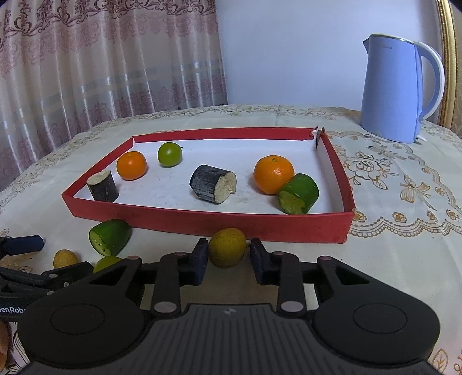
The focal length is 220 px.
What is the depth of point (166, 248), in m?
0.175
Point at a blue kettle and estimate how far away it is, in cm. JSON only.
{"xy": [392, 112], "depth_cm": 32.0}
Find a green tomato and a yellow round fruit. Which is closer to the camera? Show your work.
Green tomato: at (169, 154), depth ≈ 28.1 cm
Yellow round fruit: at (228, 244), depth ≈ 13.2 cm
Compare the depths: 13.2 < 28.1
Closer to the camera: yellow round fruit
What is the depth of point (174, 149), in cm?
28.3
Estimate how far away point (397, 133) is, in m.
0.331
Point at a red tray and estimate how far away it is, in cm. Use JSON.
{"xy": [329, 227], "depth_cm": 14.8}
